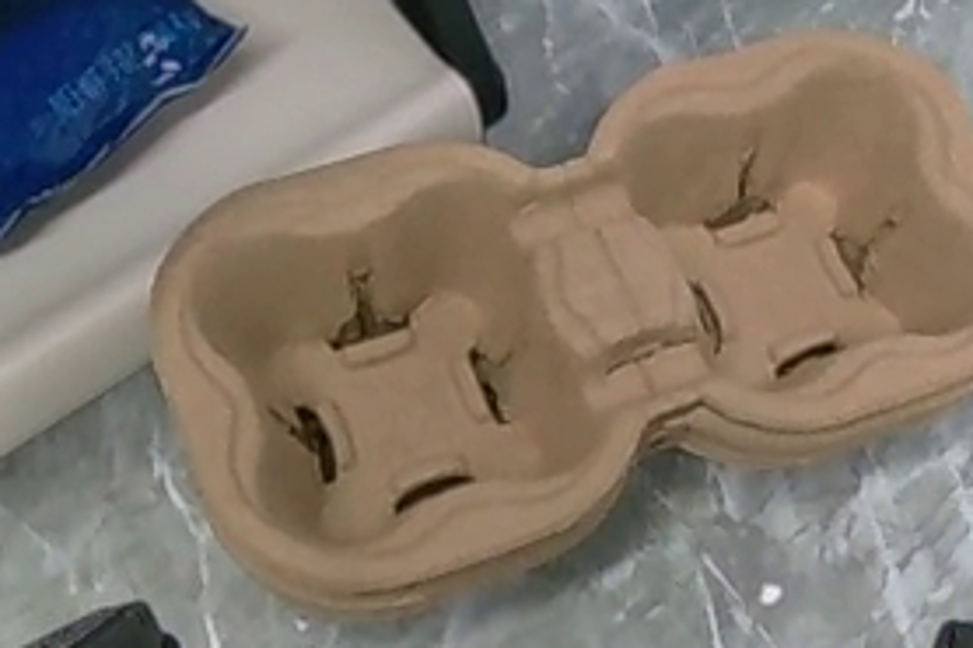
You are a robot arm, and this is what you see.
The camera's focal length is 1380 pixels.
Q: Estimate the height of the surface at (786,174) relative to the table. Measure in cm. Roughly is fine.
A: It's 4 cm up.
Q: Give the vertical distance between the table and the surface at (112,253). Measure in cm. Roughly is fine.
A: Its height is 3 cm.
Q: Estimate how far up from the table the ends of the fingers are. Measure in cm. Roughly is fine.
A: The tips are 22 cm up.
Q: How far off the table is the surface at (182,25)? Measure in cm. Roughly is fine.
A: It's 6 cm up.
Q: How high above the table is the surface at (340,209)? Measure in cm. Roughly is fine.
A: Its height is 7 cm.
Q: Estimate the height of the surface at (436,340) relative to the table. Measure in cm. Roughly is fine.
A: It's 3 cm up.
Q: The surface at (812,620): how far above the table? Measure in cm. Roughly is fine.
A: It's 0 cm up.
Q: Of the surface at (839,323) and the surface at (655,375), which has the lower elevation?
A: The surface at (839,323) is lower.
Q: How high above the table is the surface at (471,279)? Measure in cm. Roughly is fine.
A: It's 4 cm up.
